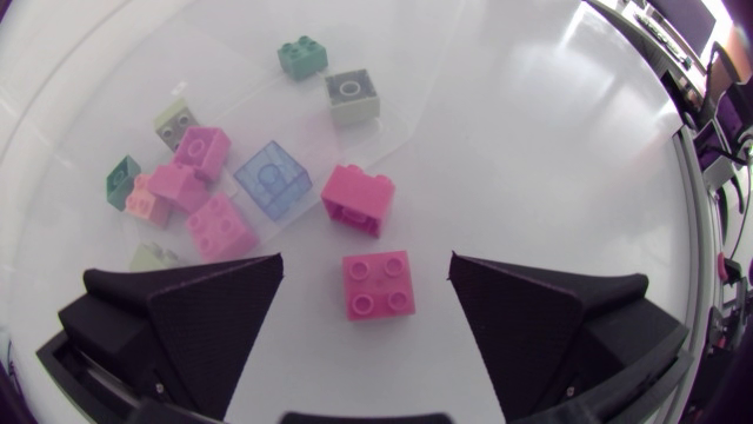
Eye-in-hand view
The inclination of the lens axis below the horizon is 69 deg.
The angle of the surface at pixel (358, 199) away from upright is 89 deg.
